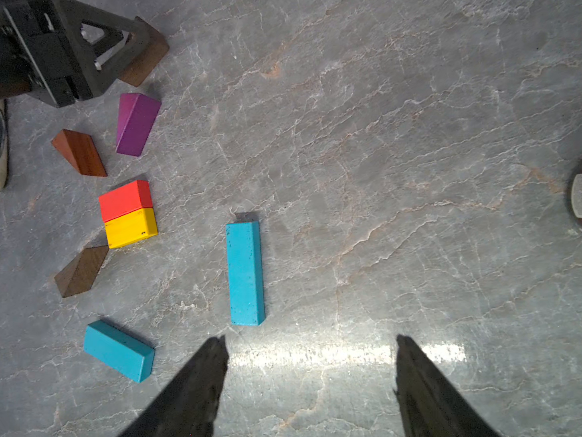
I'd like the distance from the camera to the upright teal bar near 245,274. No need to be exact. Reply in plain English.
The camera is 25cm from the upright teal bar near 245,274.

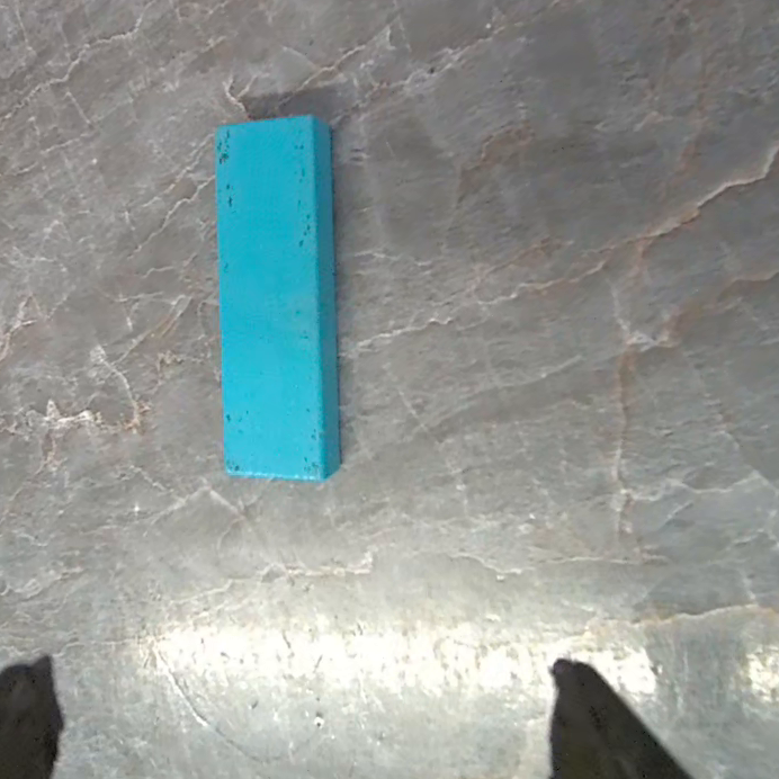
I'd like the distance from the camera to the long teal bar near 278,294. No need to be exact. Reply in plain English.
The camera is 20cm from the long teal bar near 278,294.

